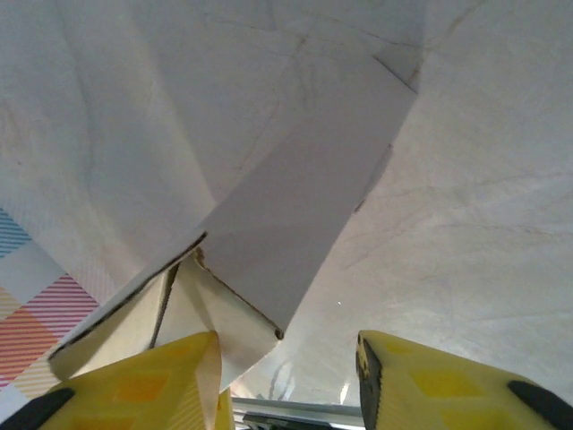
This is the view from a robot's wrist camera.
Comparing how far the spot at (x=377, y=323) and the spot at (x=489, y=323) are from the camera, the nearer is the spot at (x=489, y=323).
Comparing how far the spot at (x=407, y=136) and the spot at (x=432, y=359) are from the camera, the nearer is the spot at (x=432, y=359).
Comparing how far the spot at (x=78, y=385) and the spot at (x=301, y=413) are from the camera, the nearer is the spot at (x=78, y=385).
In camera coordinates, the spot at (x=152, y=220) has a depth of 345mm.
The real-world distance between the spot at (x=489, y=323) and the spot at (x=432, y=359) is approximately 166mm.
